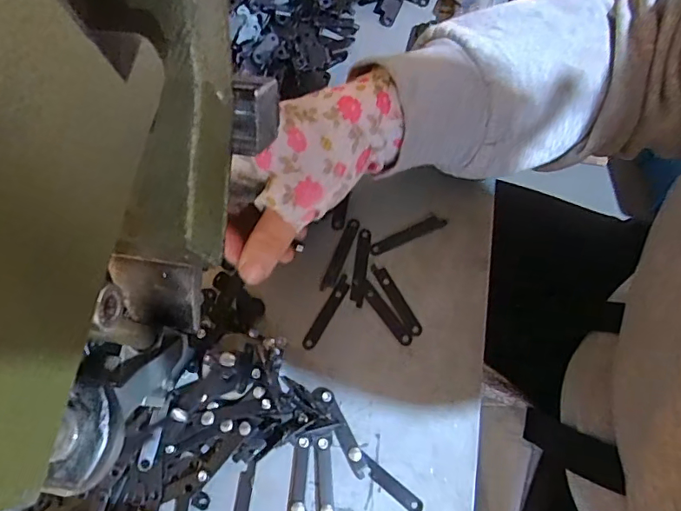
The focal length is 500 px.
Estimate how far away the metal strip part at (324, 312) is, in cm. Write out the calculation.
Opposite edges: (347, 277), (304, 349)
Actual span ~ 5.5 cm
Span in pixels = sqrt((347 - 304)**2 + (349 - 277)**2) = 84 px
Depth = focal length * actual span / span in pixels = 500 * 5.5 / 84 = 32.7 cm
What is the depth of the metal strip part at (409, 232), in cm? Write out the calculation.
Opposite edges: (370, 252), (445, 218)
Actual span ~ 5.6 cm
Span in pixels = sqrt((445 - 370)**2 + (252 - 218)**2) = 82 px
Depth = focal length * actual span / span in pixels = 500 * 5.6 / 82 = 34.1 cm
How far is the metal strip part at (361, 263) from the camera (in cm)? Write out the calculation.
Opposite edges: (365, 229), (356, 306)
Actual span ~ 5.2 cm
Span in pixels = sqrt((365 - 356)**2 + (306 - 229)**2) = 78 px
Depth = focal length * actual span / span in pixels = 500 * 5.2 / 78 = 33.3 cm
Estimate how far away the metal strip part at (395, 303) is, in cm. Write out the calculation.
Opposite edges: (373, 264), (418, 335)
Actual span ~ 5.6 cm
Span in pixels = sqrt((418 - 373)**2 + (335 - 264)**2) = 84 px
Depth = focal length * actual span / span in pixels = 500 * 5.6 / 84 = 33.3 cm
